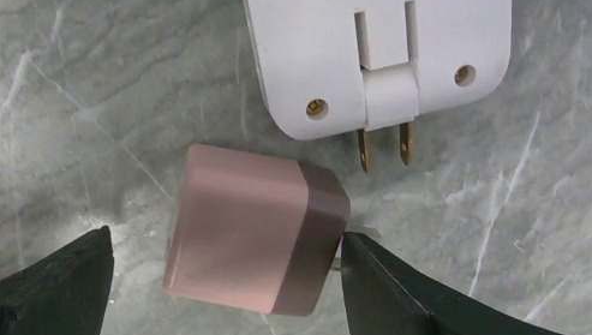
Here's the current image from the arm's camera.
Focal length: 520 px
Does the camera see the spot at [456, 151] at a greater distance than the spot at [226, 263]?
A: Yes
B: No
A
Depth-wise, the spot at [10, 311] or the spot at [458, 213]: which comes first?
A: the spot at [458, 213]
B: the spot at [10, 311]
B
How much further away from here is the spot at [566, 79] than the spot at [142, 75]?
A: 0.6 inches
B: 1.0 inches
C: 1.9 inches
B
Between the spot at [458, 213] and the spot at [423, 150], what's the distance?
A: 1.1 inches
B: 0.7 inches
A
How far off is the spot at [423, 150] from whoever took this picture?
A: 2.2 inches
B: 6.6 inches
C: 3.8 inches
B
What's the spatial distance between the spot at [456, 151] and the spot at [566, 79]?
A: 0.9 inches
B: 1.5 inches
B
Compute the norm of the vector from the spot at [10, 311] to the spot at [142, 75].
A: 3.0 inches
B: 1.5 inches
A
